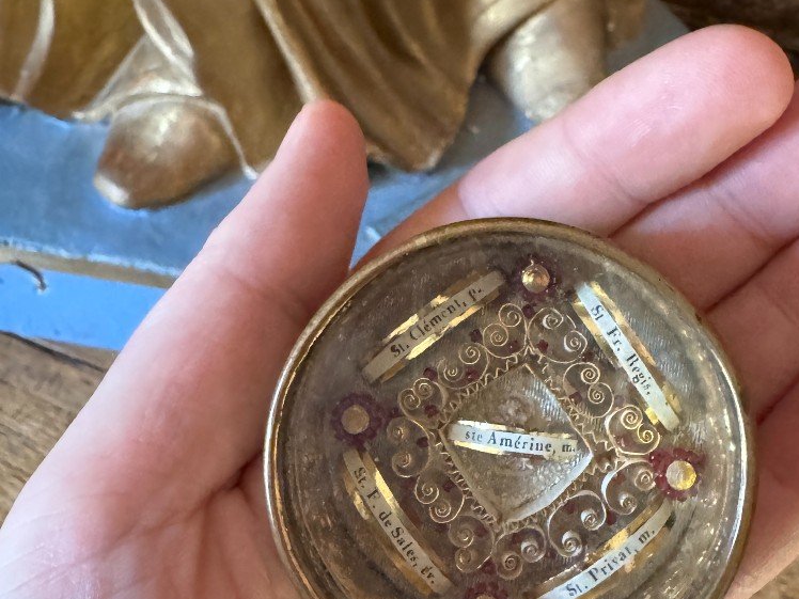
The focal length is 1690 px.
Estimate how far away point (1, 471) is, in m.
0.31
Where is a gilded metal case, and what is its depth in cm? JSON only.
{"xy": [508, 466], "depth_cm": 23.5}
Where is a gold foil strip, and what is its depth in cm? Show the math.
Location: (390, 521)
Opposite edges: (346, 451), (436, 592)
Size in the image = √((436 − 346)² + (592 − 451)²) = 167 px
Physical size ≈ 2.3 cm
Distance from the camera = focal length × physical size / size in the image = 1690 × 2.3 / 167 = 23.3 cm
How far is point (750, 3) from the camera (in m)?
0.34
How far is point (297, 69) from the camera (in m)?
0.27
